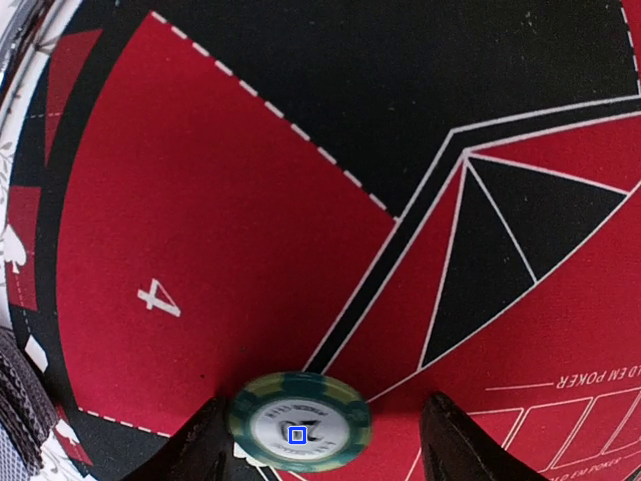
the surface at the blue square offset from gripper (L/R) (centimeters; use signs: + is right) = -0.8
